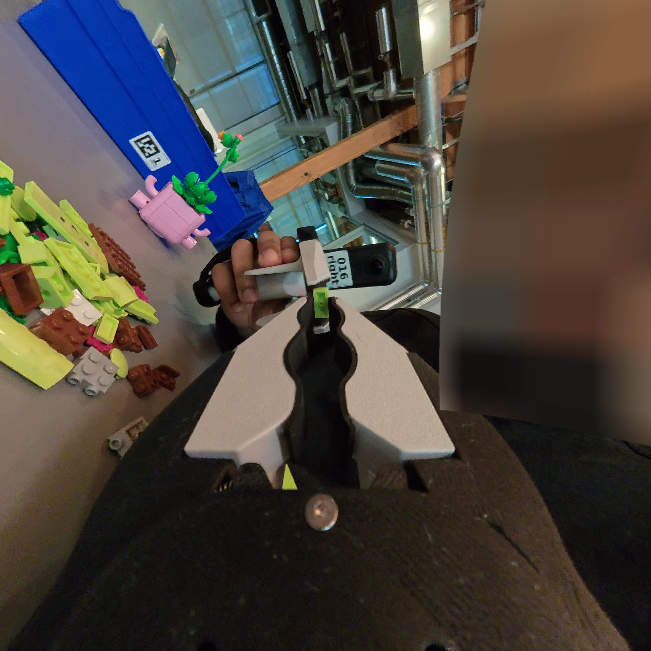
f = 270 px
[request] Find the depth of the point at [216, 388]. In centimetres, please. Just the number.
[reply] 8.0
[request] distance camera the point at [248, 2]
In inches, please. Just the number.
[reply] 168.5
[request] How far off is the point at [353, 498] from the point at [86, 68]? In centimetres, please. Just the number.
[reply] 48.0
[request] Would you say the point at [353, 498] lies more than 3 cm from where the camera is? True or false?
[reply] true
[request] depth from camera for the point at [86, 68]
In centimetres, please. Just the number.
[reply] 29.9
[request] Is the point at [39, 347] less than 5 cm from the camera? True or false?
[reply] false
